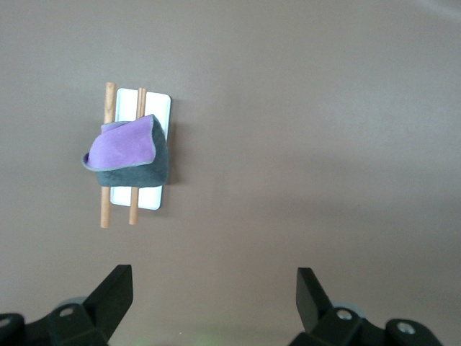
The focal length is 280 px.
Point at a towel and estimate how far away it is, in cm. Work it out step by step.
Position in the image: (127, 155)
Opposite edges: (117, 122), (131, 186)
Span in the image = √((131 - 117)² + (186 - 122)²) = 66 px
True span ≈ 10.7 cm
Distance = focal length × true span / span in the image = 280 × 10.7 / 66 = 45.4 cm
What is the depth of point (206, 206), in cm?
60.0
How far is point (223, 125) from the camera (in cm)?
56.8
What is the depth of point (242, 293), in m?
0.638
